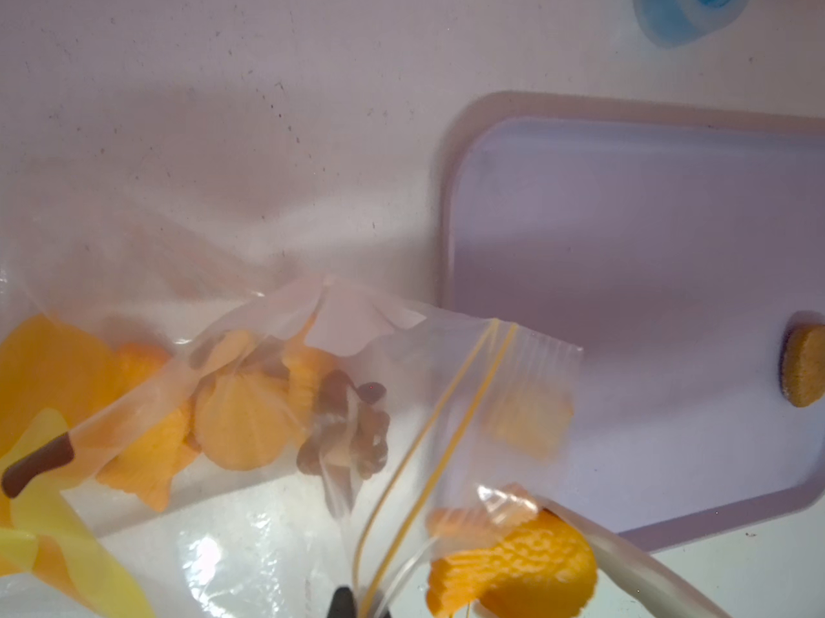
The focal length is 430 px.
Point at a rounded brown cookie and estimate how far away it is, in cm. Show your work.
Pixel: (818, 348)
Edges: (809, 405), (821, 324)
Size in the image = sqrt((821 - 809)^2 + (405 - 324)^2) = 82 px
True size ≈ 5.0 cm
Depth = focal length * true size / size in the image = 430 * 5.0 / 82 = 26.2 cm
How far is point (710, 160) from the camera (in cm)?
23.0
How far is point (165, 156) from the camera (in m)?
0.158
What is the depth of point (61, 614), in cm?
18.4
